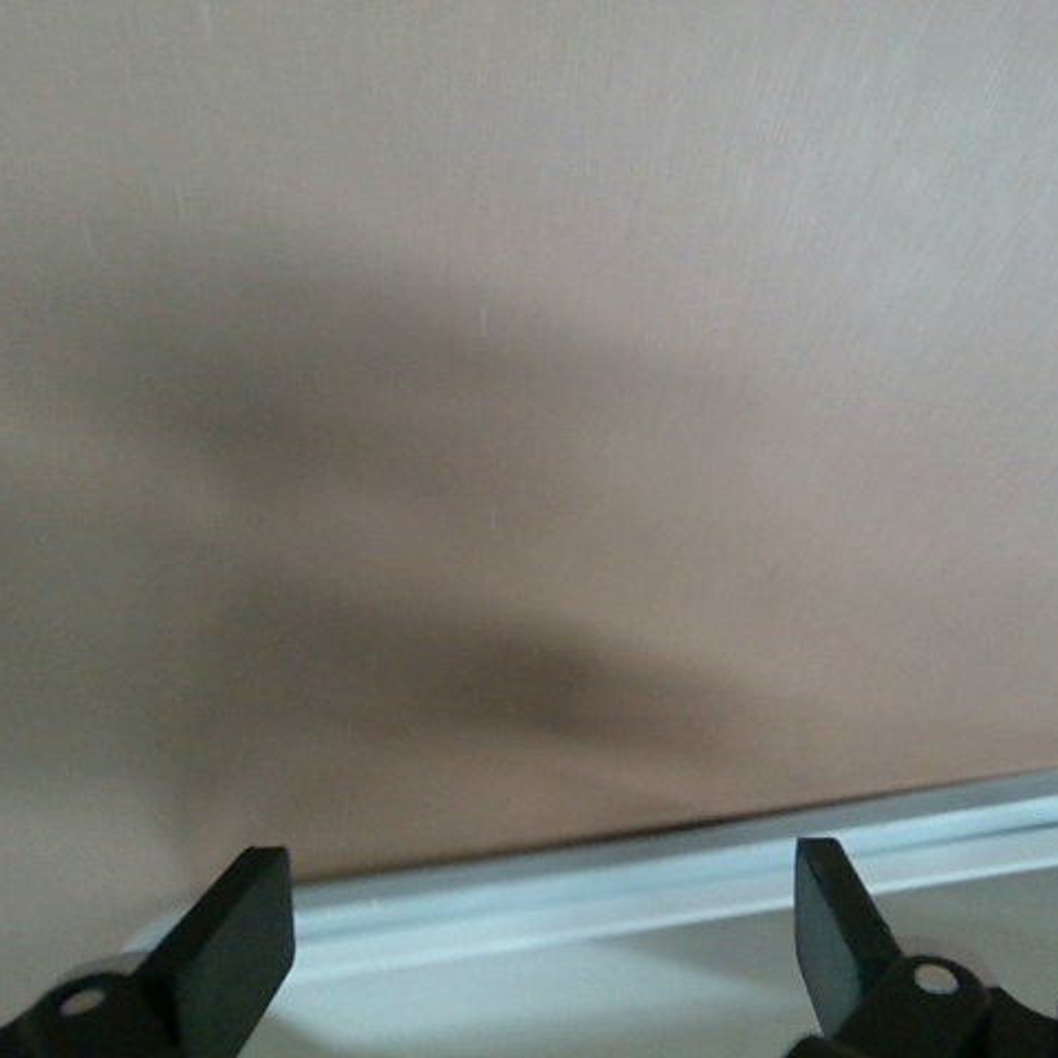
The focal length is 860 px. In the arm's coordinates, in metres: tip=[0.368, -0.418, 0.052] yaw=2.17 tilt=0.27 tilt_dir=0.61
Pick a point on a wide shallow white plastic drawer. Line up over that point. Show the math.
Wide shallow white plastic drawer: pixel (774, 871)
Going straight down, the gripper lands at: (560, 697)
Error right in the image ~ 0.055 m
Error up in the image ~ -0.042 m
Image right, in the arm's axes = (cos(yaw), sin(yaw)) = (cos(2.17), sin(2.17)) = (-0.564, 0.826)
Image up, in the arm's axes = (-sin(yaw), cos(yaw)) = (-0.826, -0.564)
Move = error right * image right + error up * image up = 0.055 * (-0.564, 0.826) + (-0.042) * (-0.826, -0.564) = (0.004, 0.069) m
New position = tip + move = (0.368, -0.418) + (0.004, 0.069) = (0.372, -0.349) m
Length of the move = sqrt(0.004**2 + 0.069**2) = 0.069 m
Lined up to begin with (within 0.02 m)? 0.069 >= 0.02, so no
